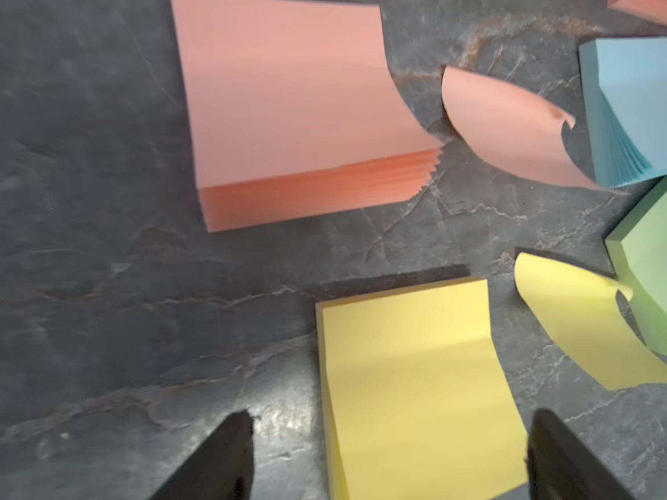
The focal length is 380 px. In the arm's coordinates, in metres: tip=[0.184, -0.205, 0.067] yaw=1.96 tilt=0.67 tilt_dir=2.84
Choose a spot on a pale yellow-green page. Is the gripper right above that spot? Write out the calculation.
Pale yellow-green page: pixel (429, 429)
Spot straight below the gripper: (322, 369)
Offset right in the image: about 0.035 m
Offset up in the image: about -0.021 m
Image right, in the arm's axes = (cos(yaw), sin(yaw)) = (cos(1.96), sin(1.96)) = (-0.379, 0.925)
Image up, in the arm's axes = (-sin(yaw), cos(yaw)) = (-0.925, -0.379)
Move = offset right * image right + offset up * image up = 0.035 * (-0.379, 0.925) + (-0.021) * (-0.925, -0.379) = (0.006, 0.040) m
Goal = tip + move = (0.184, -0.205) + (0.006, 0.040) = (0.190, -0.165) m
Length of the move = sqrt(0.006^2 + 0.040^2) = 0.040 m
Lined up (within 0.02 m)? 0.040 >= 0.02, so no
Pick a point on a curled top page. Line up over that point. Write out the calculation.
Curled top page: pixel (504, 120)
Spot straight below the gripper: (322, 369)
Offset right in the image: about 0.095 m
Offset up in the image: about 0.096 m
Image right, in the arm's axes = (cos(yaw), sin(yaw)) = (cos(1.96), sin(1.96)) = (-0.379, 0.925)
Image up, in the arm's axes = (-sin(yaw), cos(yaw)) = (-0.925, -0.379)
Move = offset right * image right + offset up * image up = 0.095 * (-0.379, 0.925) + 0.096 * (-0.925, -0.379) = (-0.125, 0.051) m
Goal = tip + move = (0.184, -0.205) + (-0.125, 0.051) = (0.059, -0.154) m
Length of the move = sqrt((-0.125)^2 + 0.051^2) = 0.135 m
Lined up before moving (within 0.02 m)? 0.135 >= 0.02, so no
